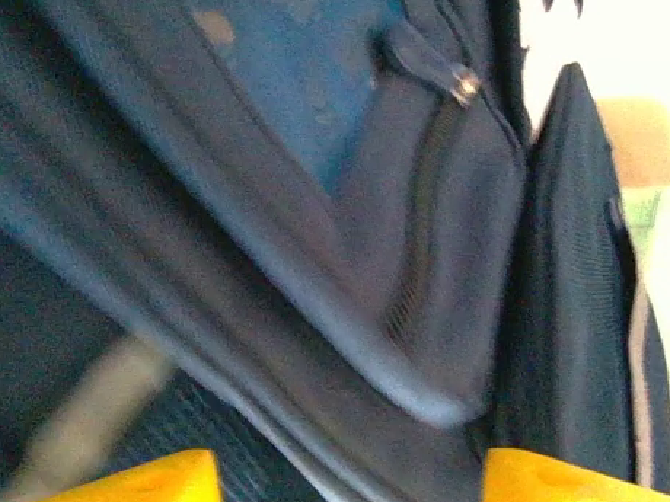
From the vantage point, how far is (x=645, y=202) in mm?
576

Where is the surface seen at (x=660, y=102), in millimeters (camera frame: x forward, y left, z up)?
(596, -342, 156)

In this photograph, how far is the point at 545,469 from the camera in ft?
0.27

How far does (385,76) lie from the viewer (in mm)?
197

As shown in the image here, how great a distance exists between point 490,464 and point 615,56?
1.837 ft

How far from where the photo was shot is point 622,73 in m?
0.56

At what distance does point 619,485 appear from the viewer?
2.96 inches

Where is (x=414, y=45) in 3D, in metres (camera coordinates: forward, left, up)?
(0.201, -0.028, 0.072)

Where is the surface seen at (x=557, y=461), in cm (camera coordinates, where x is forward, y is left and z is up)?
(8.3, -3.3, -3.1)

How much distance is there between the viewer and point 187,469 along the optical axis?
0.08 meters

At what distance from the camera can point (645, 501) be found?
2.76 inches

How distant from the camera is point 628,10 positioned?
19.03 inches

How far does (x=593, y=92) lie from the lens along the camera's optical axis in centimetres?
60.6
